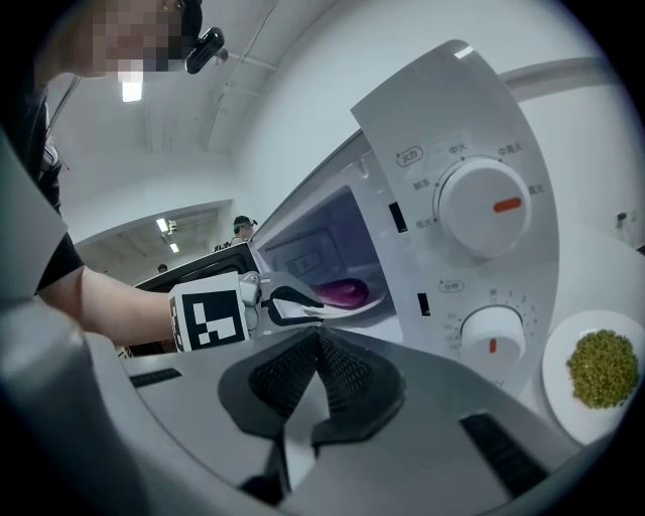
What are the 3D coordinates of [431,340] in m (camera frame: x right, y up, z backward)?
(0.109, -0.084, -0.118)

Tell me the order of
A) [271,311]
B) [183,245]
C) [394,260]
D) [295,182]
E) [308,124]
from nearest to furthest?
1. [394,260]
2. [271,311]
3. [308,124]
4. [295,182]
5. [183,245]

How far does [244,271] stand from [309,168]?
132.9 cm

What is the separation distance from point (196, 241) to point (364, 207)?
18.495 feet

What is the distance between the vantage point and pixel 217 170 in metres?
2.140

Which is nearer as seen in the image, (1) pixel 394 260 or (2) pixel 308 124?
(1) pixel 394 260

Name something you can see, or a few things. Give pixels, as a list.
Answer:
- control panel (444, 100)

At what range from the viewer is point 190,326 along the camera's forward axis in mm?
96

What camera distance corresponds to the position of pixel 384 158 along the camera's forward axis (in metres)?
0.075

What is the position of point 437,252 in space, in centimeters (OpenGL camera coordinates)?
(6.5, 0.1, -7.2)

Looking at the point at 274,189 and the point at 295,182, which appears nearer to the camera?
the point at 295,182

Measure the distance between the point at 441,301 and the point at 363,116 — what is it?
123mm

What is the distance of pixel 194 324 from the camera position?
9.8cm

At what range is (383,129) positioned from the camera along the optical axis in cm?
6.7

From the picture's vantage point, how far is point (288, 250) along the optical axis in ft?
1.354

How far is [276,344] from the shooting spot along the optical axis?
79mm

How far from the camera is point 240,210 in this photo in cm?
231.2

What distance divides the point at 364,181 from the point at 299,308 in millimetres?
309
